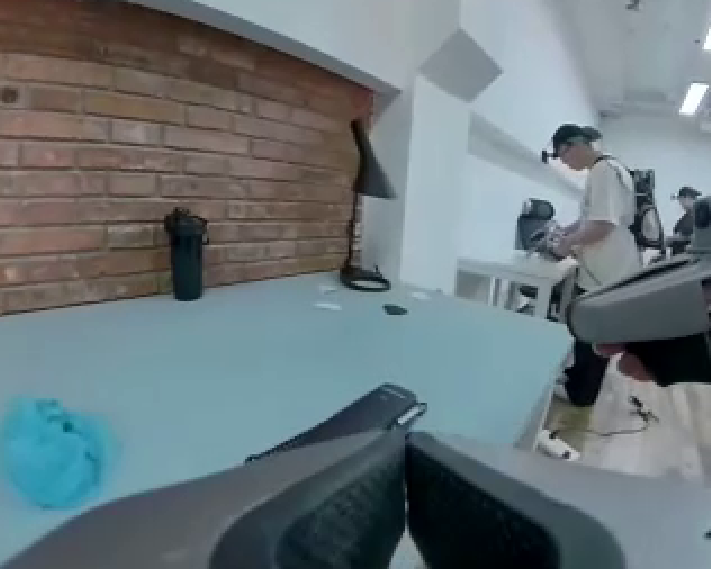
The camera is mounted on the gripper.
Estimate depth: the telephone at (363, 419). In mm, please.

322 mm

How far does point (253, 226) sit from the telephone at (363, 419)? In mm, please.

737 mm

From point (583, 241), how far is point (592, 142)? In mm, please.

499 mm

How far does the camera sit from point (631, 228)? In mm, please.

1292 mm

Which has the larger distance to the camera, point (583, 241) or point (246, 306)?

point (583, 241)

